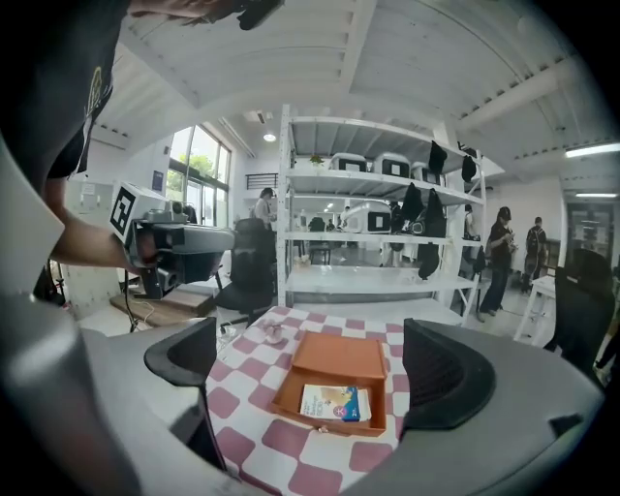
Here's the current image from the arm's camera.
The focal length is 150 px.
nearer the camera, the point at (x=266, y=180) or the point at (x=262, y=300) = point at (x=262, y=300)
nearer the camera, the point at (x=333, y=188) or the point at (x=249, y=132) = point at (x=333, y=188)
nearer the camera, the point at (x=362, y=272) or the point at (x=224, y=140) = point at (x=362, y=272)
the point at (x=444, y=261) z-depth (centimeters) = 154
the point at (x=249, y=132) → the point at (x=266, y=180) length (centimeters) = 219
